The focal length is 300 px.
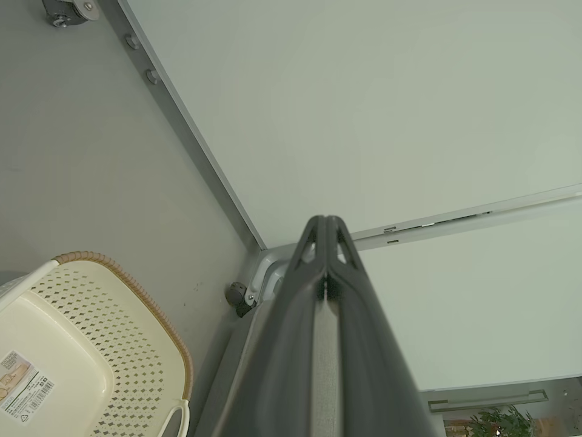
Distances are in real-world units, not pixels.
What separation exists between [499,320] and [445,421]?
13.376ft

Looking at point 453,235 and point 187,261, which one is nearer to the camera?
point 187,261

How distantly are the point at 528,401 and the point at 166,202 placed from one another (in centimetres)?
517.2

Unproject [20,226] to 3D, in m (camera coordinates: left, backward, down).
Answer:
(0.403, -0.460, 0.012)

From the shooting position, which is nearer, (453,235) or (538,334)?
(453,235)

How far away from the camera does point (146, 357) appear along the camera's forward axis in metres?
0.510

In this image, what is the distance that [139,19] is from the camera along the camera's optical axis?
2.132 ft

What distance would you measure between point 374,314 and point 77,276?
0.479 meters

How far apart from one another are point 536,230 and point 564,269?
0.212m

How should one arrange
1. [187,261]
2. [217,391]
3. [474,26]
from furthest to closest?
[187,261] → [217,391] → [474,26]

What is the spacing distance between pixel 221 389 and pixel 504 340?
1092 millimetres

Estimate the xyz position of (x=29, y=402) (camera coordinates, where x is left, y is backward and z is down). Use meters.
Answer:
(0.356, -0.416, 0.250)

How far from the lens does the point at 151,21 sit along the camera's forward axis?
647mm

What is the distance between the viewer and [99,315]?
18.80 inches

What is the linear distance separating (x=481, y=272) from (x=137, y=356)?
3.162ft

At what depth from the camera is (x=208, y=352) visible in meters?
0.759

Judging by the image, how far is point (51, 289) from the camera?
17.52 inches

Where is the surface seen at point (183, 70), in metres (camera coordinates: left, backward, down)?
(0.249, -0.700, -0.347)

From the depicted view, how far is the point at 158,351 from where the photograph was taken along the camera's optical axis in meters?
0.502

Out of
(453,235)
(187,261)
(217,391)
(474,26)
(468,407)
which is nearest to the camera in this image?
(474,26)

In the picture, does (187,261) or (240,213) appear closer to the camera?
(187,261)

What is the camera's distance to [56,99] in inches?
21.41

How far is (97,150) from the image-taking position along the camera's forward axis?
0.604 meters
